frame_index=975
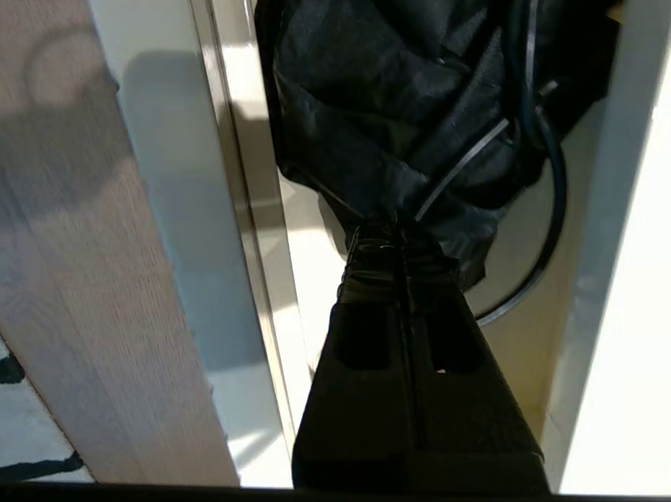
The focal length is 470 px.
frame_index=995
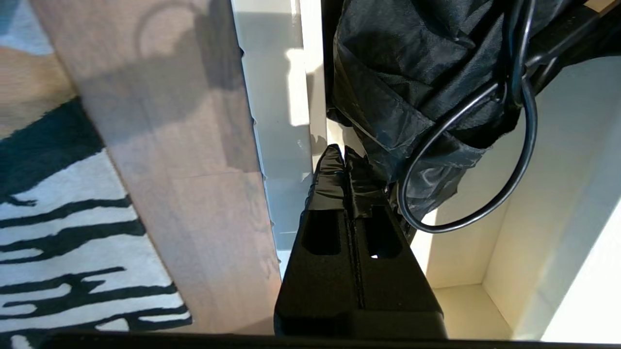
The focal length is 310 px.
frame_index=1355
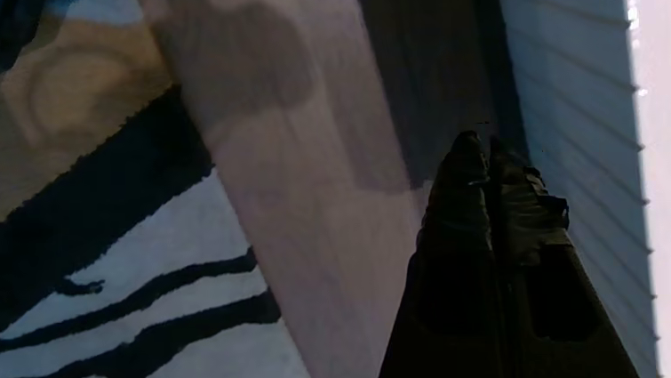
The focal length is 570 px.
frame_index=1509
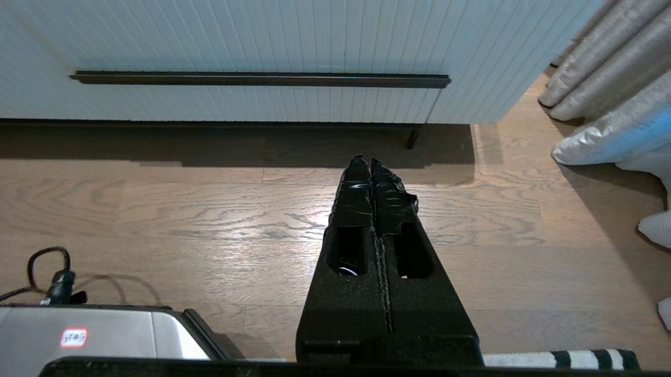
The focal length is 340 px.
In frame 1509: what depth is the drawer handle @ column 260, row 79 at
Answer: 21.0 in
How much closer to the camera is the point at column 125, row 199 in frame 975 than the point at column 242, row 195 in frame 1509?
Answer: 8.6 in
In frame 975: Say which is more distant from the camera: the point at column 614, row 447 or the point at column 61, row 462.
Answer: The point at column 61, row 462
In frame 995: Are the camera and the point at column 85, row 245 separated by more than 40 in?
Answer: No
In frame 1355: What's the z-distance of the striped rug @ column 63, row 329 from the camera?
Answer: 26.4 in
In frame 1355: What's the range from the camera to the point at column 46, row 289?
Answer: 25.7 in
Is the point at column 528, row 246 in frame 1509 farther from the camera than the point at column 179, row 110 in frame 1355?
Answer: Yes
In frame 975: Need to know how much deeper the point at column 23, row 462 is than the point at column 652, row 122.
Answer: 21.8 in
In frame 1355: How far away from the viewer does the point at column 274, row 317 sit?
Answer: 26.8 in
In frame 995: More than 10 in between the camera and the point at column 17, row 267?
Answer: Yes
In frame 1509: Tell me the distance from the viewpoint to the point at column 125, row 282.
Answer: 26.9 in
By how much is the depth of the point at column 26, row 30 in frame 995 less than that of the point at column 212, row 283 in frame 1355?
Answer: 9.2 in
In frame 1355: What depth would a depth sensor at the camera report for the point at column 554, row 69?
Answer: 9.3 in
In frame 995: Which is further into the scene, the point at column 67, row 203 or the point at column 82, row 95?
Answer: The point at column 67, row 203
